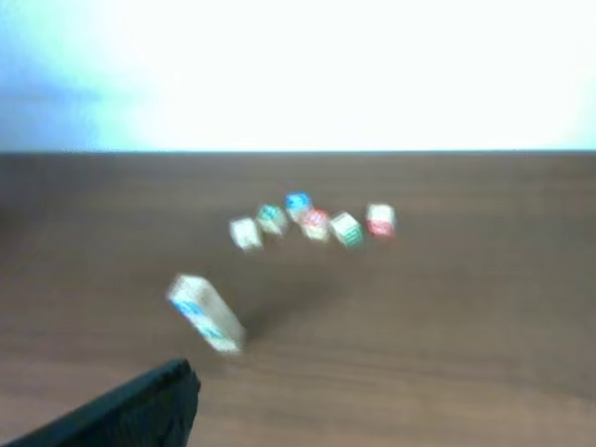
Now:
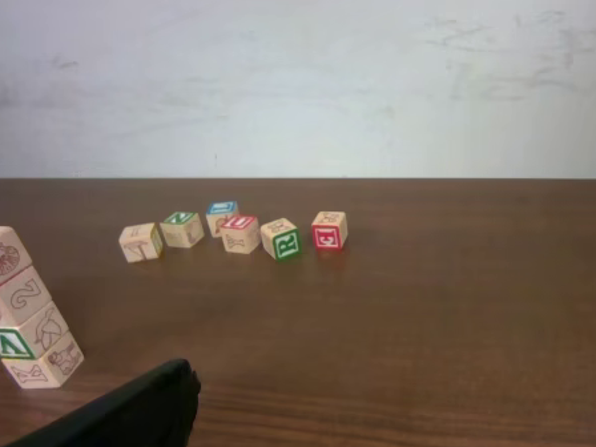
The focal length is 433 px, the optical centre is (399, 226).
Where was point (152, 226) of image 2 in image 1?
[252, 222]
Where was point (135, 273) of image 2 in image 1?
[249, 259]
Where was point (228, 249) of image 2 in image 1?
[308, 235]
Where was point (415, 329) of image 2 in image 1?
[445, 307]
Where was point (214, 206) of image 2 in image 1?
[291, 199]
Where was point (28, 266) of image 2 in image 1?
[216, 294]
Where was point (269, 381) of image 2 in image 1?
[360, 345]
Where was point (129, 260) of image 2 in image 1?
[242, 246]
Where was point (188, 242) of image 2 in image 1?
[279, 231]
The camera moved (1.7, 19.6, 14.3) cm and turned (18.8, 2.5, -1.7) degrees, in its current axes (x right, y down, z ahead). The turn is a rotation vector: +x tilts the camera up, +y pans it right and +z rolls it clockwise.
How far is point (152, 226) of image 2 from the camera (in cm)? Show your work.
Same point in image 1: (252, 222)
Lens distortion: small
With the camera's turn undone = (252, 222) rotated by (-18.8, -2.5, 1.7) degrees = (220, 365)
Shift in y = 365 - 226 = 139 px
Pixels from centre = 365 - 226 = 139 px
Depth = (focal length × move down - pixels from centre × move ahead) / shift = (433 × 19.6 - 139 × 14.3) / 139 = (8486.8 - 1987.7) / 139 = 6499.1 / 139 = 46.8 cm
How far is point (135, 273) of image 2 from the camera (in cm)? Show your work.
Same point in image 1: (249, 259)
Lens distortion: small
With the camera's turn undone = (249, 259) rotated by (-18.8, -2.5, 1.7) degrees = (210, 408)
Shift in y = 408 - 273 = 135 px
Pixels from centre = 408 - 226 = 182 px
Depth = (focal length × move down - pixels from centre × move ahead) / shift = (433 × 19.6 - 182 × 14.3) / 135 = (8486.8 - 2602.6) / 135 = 5884.2 / 135 = 43.6 cm
